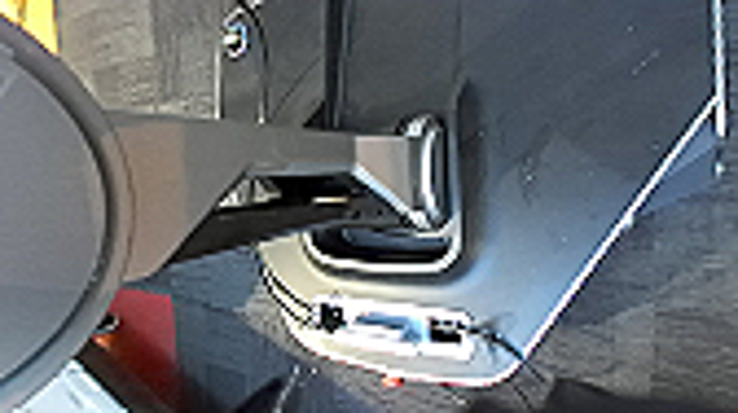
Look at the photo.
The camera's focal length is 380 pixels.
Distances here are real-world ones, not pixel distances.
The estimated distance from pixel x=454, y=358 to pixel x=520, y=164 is 9in.
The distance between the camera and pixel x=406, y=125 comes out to 16in.
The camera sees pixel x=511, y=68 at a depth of 17in.
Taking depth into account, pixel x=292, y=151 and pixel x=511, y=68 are 12in apart.
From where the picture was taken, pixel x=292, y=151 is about 10in away.
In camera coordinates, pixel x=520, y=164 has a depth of 16in.
